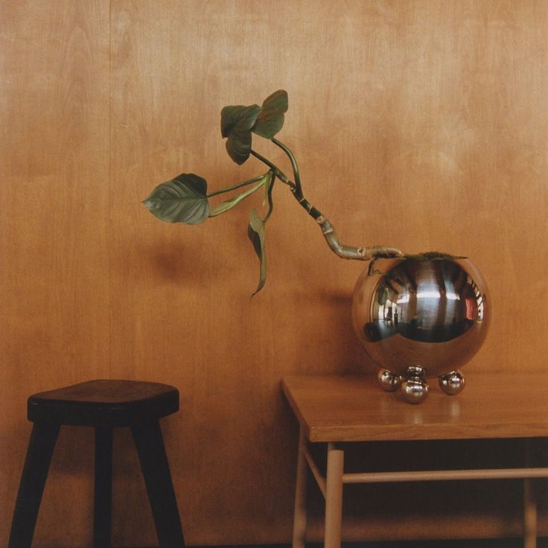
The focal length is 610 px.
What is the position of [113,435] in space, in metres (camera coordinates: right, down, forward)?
(-0.44, 0.45, 1.69)

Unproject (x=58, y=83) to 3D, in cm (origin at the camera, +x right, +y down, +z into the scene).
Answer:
(-57, -50, 162)

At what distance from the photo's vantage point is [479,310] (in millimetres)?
1338

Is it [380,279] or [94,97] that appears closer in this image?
[380,279]

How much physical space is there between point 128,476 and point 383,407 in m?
0.79

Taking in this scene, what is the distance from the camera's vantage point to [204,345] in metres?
1.67

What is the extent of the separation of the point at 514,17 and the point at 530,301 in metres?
0.79

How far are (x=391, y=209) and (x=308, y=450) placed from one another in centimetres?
68

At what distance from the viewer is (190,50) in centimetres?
164

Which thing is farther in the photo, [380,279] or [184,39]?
[184,39]

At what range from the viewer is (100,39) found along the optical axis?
1619 millimetres

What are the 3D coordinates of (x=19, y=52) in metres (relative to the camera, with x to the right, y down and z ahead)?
(-0.66, -0.58, 1.60)

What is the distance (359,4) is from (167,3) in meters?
0.52

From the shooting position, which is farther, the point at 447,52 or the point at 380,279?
the point at 447,52

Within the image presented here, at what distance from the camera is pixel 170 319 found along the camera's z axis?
1.66 metres

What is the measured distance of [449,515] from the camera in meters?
1.75

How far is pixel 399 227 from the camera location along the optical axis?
1700 mm

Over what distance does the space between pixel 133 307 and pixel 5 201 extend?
434 millimetres

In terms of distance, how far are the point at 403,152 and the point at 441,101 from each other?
0.18m

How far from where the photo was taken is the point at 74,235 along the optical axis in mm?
1636

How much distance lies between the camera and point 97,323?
1648 mm
